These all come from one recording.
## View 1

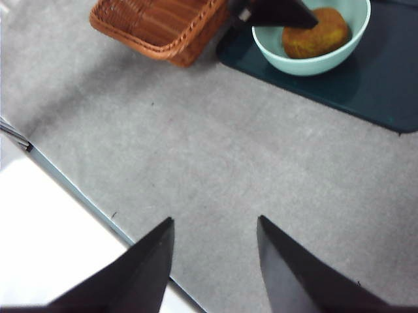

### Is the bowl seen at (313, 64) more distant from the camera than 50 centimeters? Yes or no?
no

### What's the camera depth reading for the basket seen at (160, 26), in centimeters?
45.6 centimeters

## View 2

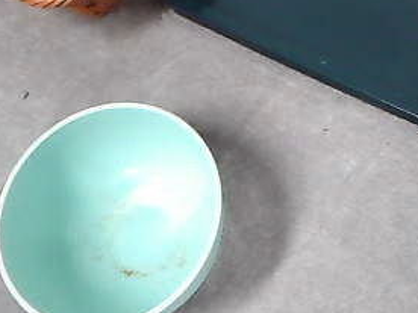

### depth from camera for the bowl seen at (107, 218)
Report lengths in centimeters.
39.6 centimeters

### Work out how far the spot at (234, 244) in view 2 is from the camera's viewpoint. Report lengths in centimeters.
37.1 centimeters

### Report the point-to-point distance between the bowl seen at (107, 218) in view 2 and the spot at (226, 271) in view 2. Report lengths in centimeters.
8.0 centimeters

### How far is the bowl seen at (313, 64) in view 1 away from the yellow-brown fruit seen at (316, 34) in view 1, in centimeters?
4.3 centimeters

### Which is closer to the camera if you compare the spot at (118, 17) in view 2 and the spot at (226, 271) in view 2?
the spot at (226, 271) in view 2

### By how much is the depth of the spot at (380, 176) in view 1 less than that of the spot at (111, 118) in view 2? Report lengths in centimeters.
8.2 centimeters

